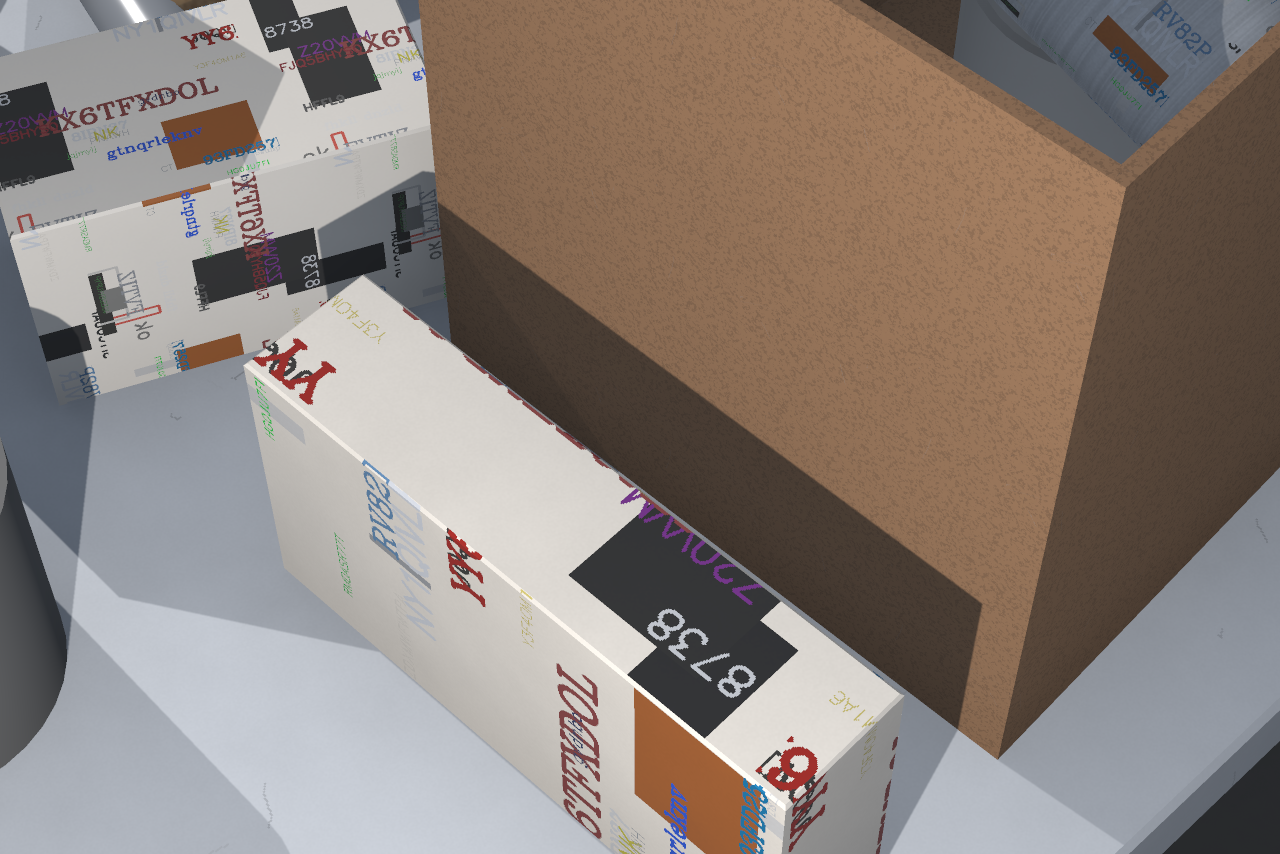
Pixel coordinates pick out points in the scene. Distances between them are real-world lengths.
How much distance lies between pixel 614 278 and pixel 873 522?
90mm

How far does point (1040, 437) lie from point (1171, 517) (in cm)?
11.2

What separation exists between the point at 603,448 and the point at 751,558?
55 mm

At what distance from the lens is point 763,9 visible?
21.18 inches

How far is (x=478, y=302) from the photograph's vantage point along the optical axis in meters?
0.719

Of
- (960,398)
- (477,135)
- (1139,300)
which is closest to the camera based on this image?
(1139,300)

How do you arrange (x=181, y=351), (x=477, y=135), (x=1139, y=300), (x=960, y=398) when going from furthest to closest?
(x=181, y=351) > (x=477, y=135) > (x=960, y=398) > (x=1139, y=300)

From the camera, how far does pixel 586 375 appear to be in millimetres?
699

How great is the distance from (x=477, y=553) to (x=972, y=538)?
0.116 m

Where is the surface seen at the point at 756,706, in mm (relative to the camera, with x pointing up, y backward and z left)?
(-62, -572, -26)

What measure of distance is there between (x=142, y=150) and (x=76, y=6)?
156mm

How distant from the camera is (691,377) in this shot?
0.658m

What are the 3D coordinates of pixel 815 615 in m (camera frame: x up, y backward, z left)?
(-0.050, -0.690, -0.047)

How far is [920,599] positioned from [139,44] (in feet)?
0.872

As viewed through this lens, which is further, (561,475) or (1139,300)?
(561,475)

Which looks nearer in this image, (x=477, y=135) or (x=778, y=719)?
(x=778, y=719)

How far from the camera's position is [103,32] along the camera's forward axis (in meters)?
0.721

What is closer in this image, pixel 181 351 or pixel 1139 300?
pixel 1139 300

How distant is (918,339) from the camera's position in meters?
0.573

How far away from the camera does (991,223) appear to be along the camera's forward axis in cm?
52.7

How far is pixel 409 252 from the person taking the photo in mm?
736

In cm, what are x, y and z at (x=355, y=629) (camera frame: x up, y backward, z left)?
(-5.4, -69.1, 7.6)

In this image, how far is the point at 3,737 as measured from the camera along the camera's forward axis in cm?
65.9
